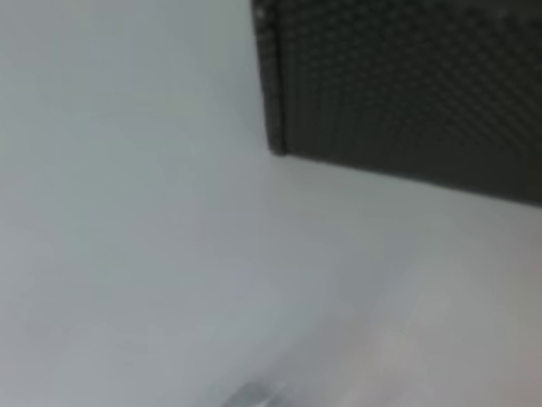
how about the spot at 148,191, is it farther than 20 inches from the camera

No

The spot at 457,190 and the spot at 31,8: distance?

3.6 inches

For the log: distance between the spot at 172,377 and the spot at 40,336?

1.0 inches

Can you tell how far the spot at 31,8 is from the camera?

8.5 inches

Estimate depth: the spot at 172,377.

8.1 inches

